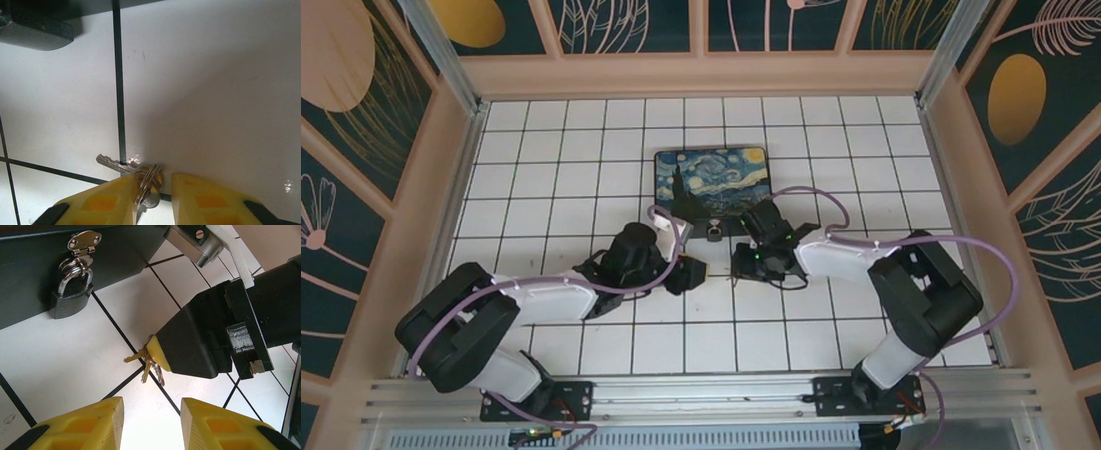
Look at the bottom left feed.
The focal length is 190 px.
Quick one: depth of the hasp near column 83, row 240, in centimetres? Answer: 10.4 cm
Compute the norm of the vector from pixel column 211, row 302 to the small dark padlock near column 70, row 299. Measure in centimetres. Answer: 10.2 cm
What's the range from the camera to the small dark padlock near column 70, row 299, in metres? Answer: 0.137 m
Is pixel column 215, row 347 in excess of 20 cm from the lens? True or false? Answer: false
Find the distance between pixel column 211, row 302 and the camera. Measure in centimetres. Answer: 12.8 cm
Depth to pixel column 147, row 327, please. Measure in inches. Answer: 8.2 in
